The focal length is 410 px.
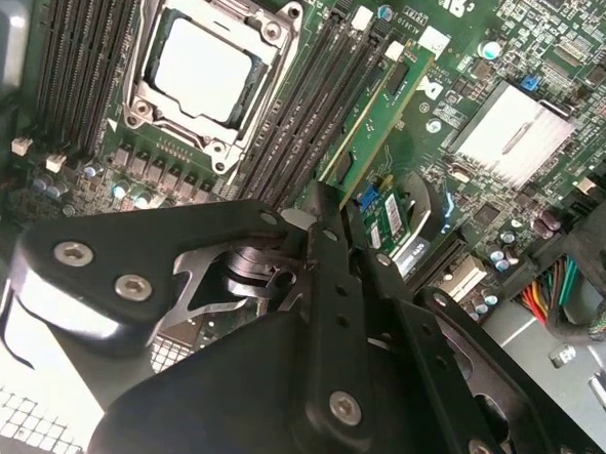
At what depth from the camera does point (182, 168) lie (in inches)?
9.76

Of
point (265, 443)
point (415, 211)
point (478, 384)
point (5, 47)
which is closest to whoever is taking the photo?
point (265, 443)

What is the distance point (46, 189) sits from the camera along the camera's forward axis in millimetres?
256

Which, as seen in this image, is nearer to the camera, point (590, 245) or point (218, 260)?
point (218, 260)

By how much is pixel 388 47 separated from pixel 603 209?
13.8 centimetres

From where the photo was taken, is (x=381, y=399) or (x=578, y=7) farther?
(x=578, y=7)

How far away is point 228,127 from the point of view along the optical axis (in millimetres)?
227

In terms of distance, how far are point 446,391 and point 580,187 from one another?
0.208 meters

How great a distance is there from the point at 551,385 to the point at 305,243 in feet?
0.597

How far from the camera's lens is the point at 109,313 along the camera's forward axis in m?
0.068

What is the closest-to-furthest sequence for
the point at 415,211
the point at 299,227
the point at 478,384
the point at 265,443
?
the point at 265,443, the point at 478,384, the point at 299,227, the point at 415,211

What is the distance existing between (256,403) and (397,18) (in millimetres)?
192

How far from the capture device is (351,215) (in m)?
0.152

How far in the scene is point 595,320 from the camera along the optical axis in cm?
19.7

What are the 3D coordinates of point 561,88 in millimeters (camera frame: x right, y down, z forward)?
(133, -71, 207)

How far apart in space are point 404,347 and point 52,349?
0.070 metres

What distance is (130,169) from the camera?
0.250m

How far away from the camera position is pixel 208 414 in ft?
0.204

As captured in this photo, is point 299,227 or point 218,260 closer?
point 218,260

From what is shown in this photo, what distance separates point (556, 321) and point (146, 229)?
219mm

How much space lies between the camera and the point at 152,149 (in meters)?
0.243

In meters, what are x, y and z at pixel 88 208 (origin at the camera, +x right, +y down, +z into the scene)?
(-0.143, -0.012, 0.270)

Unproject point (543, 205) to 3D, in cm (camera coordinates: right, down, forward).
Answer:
(14.4, -1.3, 24.1)
